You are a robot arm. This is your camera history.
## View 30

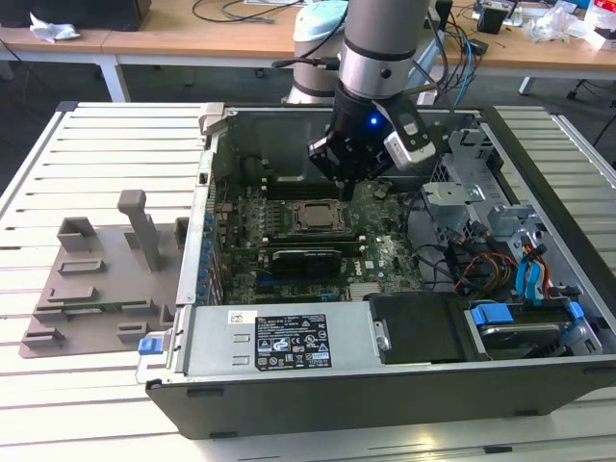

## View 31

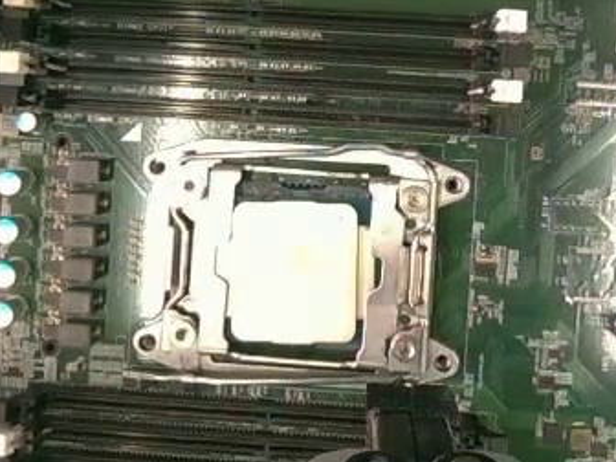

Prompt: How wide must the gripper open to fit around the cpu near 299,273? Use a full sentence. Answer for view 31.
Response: The width of the cpu near 299,273 is 4.4 cm.

